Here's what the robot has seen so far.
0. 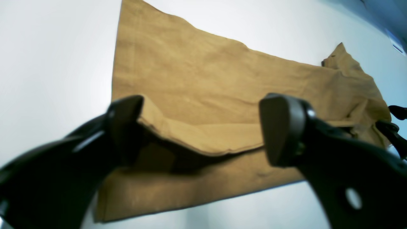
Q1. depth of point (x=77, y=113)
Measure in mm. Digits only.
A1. 174

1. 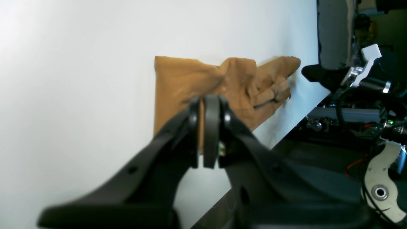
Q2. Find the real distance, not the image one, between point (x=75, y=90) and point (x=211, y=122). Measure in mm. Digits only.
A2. 152

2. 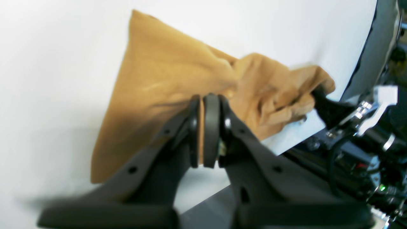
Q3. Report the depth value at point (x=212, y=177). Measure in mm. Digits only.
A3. 291

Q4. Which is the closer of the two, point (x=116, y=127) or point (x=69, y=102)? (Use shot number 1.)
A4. point (x=69, y=102)

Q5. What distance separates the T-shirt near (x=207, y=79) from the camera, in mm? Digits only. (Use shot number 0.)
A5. 253

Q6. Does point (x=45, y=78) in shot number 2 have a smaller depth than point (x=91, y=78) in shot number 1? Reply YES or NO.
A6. YES

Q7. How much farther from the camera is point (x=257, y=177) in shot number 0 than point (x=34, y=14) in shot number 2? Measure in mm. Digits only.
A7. 141

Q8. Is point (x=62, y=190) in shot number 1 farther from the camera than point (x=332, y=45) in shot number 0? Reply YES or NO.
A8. NO

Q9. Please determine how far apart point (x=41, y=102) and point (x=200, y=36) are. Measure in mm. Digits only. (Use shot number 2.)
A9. 134

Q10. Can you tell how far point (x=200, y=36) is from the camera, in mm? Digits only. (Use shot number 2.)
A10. 165

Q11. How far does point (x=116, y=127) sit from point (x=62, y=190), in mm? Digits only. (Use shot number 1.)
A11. 75

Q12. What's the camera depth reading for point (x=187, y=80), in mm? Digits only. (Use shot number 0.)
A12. 239

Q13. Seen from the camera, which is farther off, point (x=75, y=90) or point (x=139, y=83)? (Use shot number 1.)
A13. point (x=139, y=83)

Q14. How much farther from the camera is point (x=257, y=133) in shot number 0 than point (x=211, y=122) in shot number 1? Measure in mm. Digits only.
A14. 162

